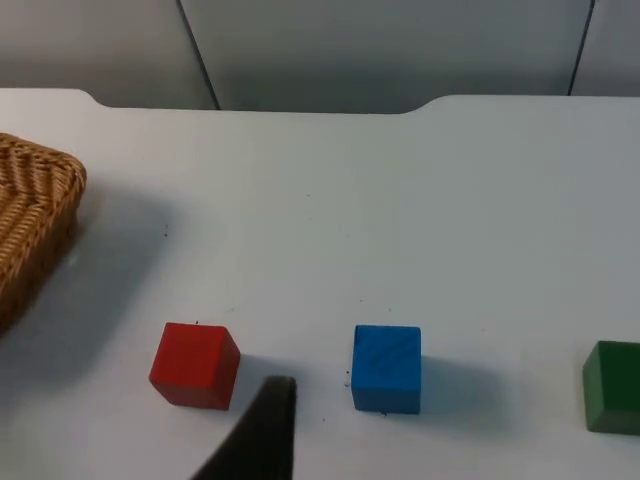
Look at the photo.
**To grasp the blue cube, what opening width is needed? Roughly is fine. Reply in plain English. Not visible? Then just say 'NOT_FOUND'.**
Probably around 5 cm.

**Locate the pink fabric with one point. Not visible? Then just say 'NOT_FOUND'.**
NOT_FOUND

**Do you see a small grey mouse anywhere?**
No.

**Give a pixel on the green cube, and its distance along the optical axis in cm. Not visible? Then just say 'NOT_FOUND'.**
(612, 400), 40 cm

